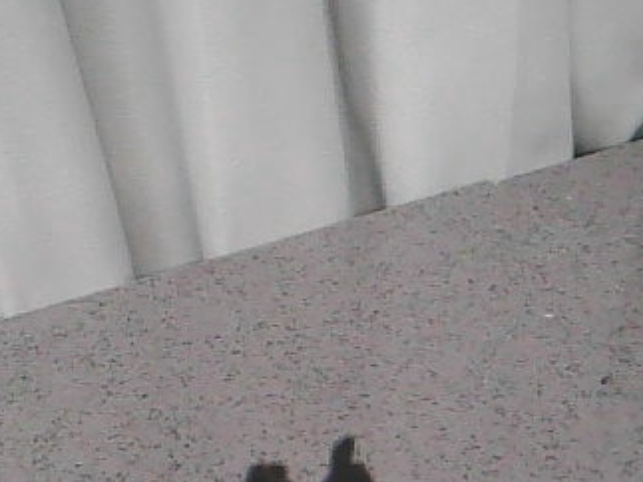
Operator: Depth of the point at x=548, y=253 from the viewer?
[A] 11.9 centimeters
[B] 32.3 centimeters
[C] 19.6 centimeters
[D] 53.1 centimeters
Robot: D
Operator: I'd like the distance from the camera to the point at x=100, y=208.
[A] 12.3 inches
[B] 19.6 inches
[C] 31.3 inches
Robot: B
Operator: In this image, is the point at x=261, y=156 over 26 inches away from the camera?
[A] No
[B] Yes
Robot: A
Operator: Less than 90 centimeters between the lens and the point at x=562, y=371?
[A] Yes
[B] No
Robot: A
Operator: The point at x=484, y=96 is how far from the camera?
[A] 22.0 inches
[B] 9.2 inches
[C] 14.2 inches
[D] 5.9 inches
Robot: A
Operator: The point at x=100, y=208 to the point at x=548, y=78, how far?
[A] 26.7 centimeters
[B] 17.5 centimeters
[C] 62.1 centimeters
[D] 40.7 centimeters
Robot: A
